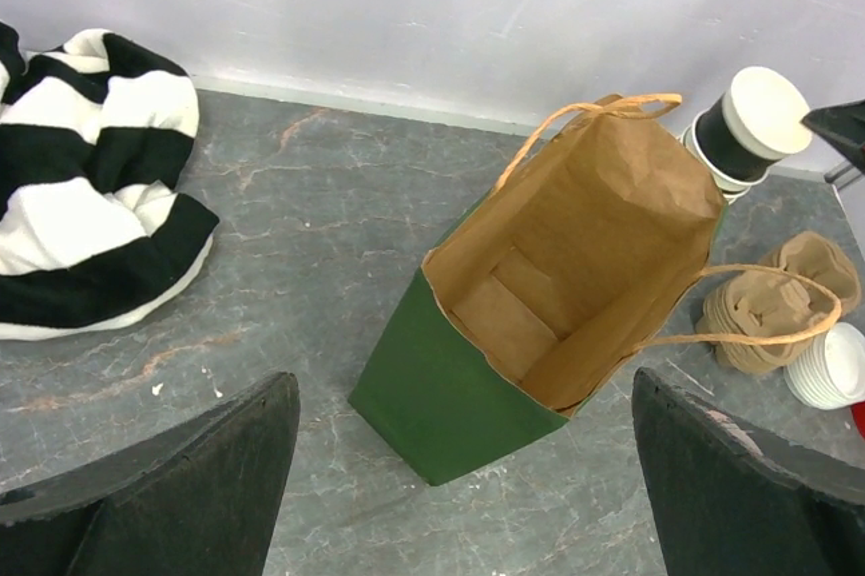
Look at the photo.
the black-and-white striped cloth at <28, 189> approach-axis distance ahead of gripper - 25 centimeters
the black-and-white striped cloth at <28, 189> left or right of hand - left
gripper tip distance to the bag at <469, 402> - 19 centimeters
